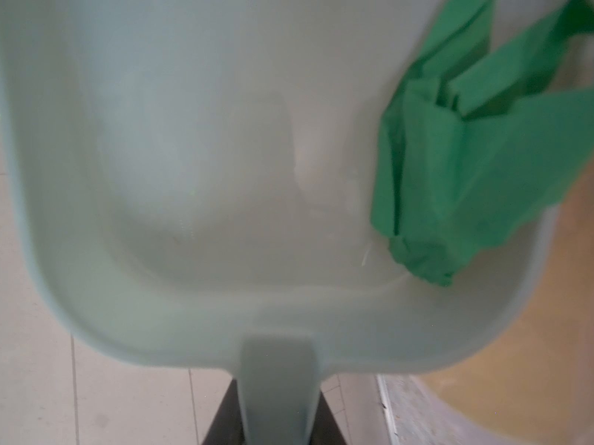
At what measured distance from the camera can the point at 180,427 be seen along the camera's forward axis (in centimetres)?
30.3

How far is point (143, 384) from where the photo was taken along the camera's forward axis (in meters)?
0.297

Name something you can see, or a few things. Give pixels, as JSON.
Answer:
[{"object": "green paper scrap", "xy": [465, 165]}, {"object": "pale blue dustpan", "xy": [195, 193]}]

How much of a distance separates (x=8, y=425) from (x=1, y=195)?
0.247m

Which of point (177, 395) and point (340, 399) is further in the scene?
point (340, 399)

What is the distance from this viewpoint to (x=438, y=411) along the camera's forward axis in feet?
1.150

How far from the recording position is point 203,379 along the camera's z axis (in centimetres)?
33.0

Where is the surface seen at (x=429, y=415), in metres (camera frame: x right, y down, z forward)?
(0.185, 0.255, 0.360)

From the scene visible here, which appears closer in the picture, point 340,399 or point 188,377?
point 188,377

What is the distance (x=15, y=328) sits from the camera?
248 millimetres

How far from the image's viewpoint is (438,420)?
0.350m

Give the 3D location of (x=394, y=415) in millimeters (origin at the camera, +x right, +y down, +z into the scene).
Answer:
(155, 291, 404)

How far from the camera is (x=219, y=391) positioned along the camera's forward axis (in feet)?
1.096

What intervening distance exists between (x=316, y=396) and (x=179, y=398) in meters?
0.336

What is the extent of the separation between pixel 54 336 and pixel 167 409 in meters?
0.164

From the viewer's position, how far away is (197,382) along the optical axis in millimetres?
326

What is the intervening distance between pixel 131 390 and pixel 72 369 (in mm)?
74
